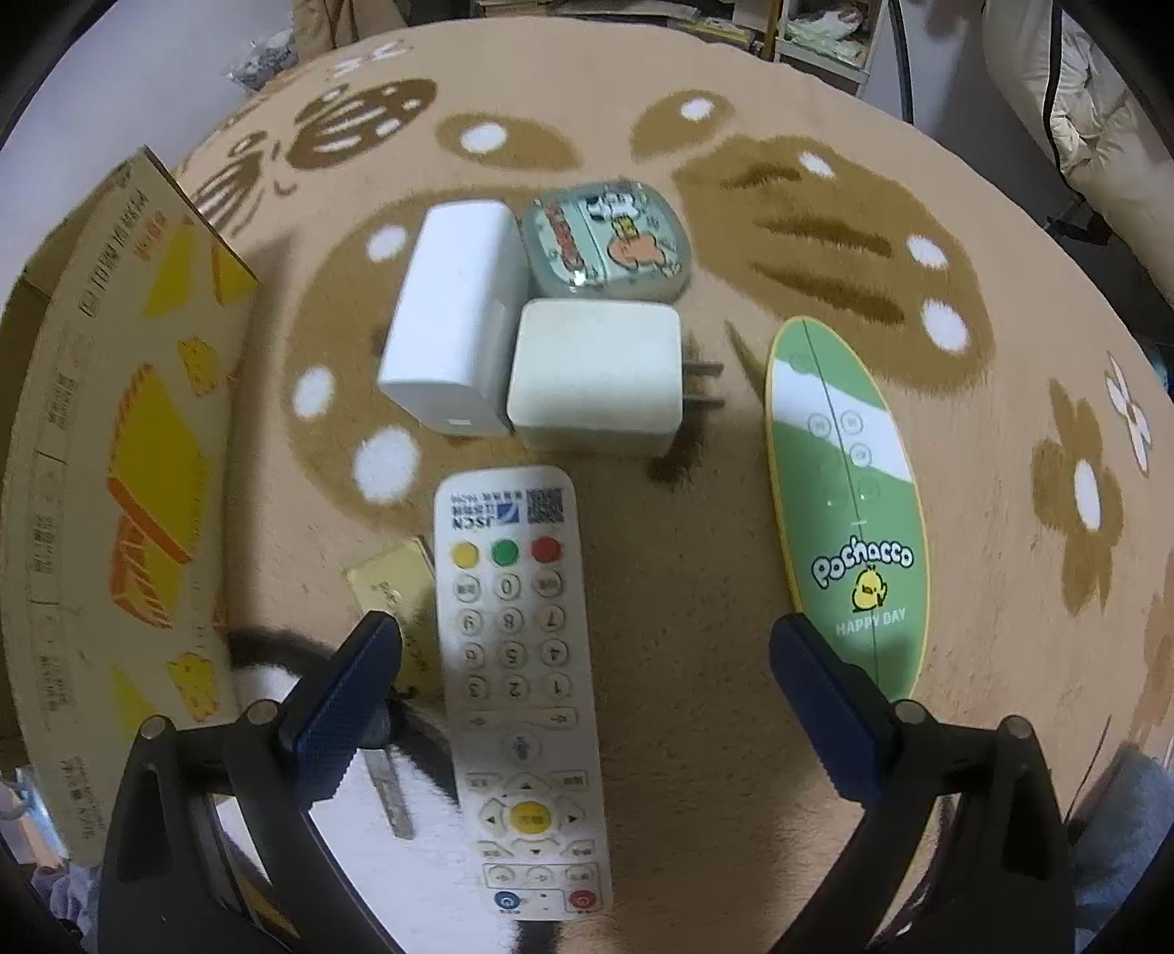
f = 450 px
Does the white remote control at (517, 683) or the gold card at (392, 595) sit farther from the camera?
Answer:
The gold card.
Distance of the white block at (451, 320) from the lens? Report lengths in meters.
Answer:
0.109 m.
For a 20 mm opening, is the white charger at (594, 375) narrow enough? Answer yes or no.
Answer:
No.
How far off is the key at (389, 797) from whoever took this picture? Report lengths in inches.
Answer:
4.7 in.
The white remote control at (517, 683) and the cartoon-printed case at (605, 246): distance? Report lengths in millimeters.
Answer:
138 mm.
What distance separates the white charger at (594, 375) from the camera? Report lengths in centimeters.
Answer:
12.9 cm.
